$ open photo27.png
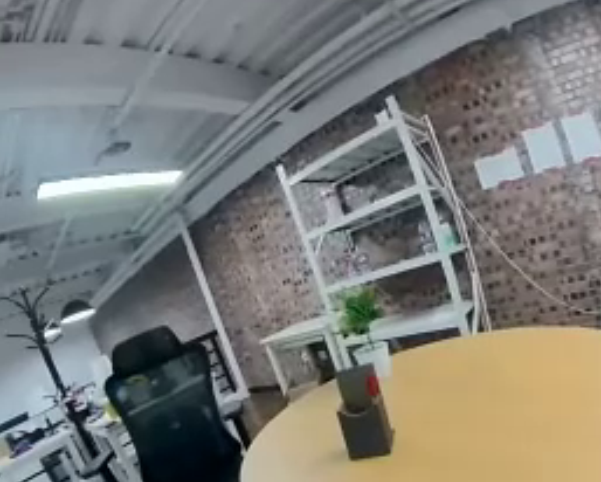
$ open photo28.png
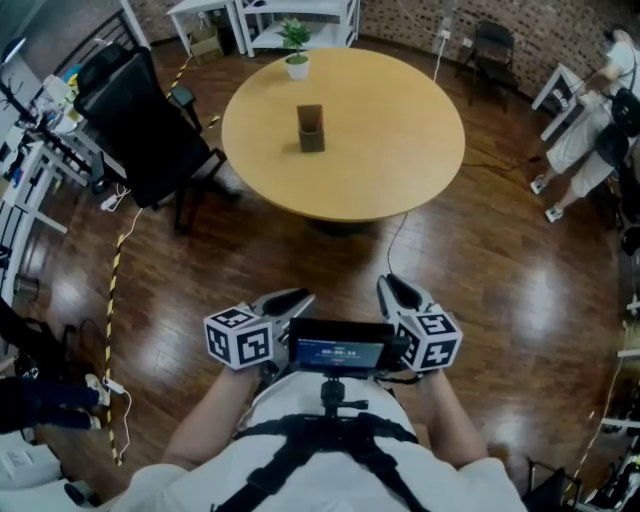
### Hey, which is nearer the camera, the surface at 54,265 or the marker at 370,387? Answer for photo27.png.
the marker at 370,387

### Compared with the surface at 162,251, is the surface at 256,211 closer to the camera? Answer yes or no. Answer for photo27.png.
yes

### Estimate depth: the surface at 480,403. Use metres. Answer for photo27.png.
0.60 metres

